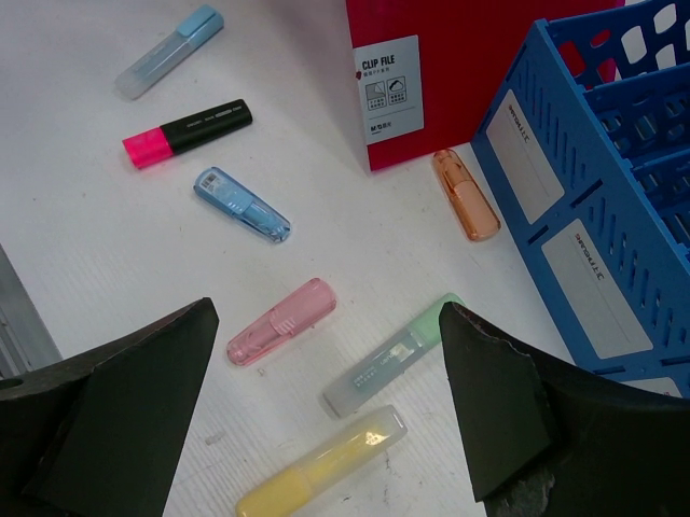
(1) How far ahead along the tool axis is the green highlighter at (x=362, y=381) from the TCP, in cm?
Solution: Approximately 4.1 cm.
(2) teleop check: sideways distance from claw to the green highlighter, in cm?
Solution: Right: 1.8 cm.
(3) Is the red folder right of the gripper or left of it?
Solution: Right.
